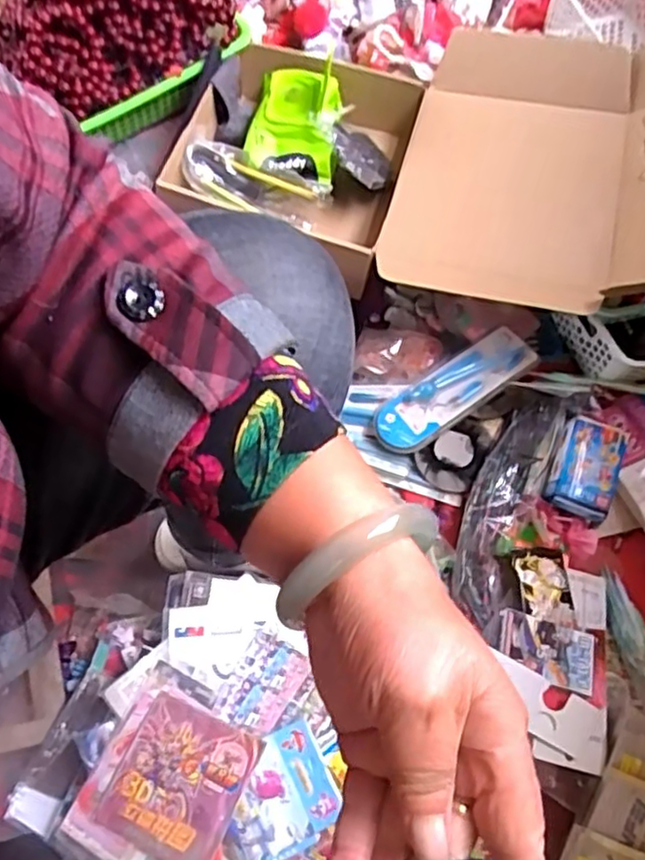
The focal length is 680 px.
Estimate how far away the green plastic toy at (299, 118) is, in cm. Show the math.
Edges: (328, 59), (327, 193)
Actual span ≈ 17.7 cm
Span in the image = sqrt((328 - 327)^2 + (193 - 59)^2) = 134 px
Distance from the camera = focal length * actual span / span in the image = 680 * 17.7 / 134 = 89.8 cm
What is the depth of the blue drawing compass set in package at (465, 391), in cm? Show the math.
Edges: (380, 443), (522, 340)
Actual span ≈ 20.5 cm
Span in the image = sqrt((522 - 380)^2 + (443 - 340)^2) = 175 px
Distance from the camera = focal length * actual span / span in the image = 680 * 20.5 / 175 = 79.7 cm
